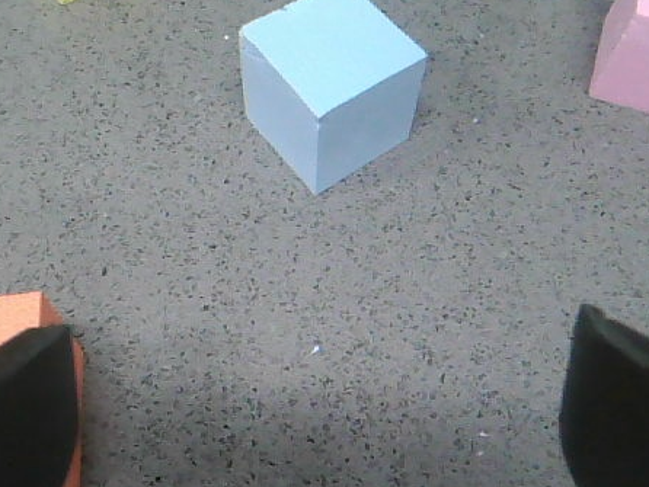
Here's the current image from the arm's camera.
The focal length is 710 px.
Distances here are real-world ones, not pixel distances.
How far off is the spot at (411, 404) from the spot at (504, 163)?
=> The spot at (504, 163) and the spot at (411, 404) sit about 132 millimetres from each other.
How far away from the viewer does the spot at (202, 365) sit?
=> The depth of the spot at (202, 365) is 296 millimetres.
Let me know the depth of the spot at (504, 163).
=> From the lens, the spot at (504, 163) is about 351 millimetres away.
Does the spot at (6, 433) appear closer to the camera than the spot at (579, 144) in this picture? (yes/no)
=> Yes
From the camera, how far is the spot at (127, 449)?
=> The estimated depth of the spot at (127, 449) from the camera is 279 millimetres.
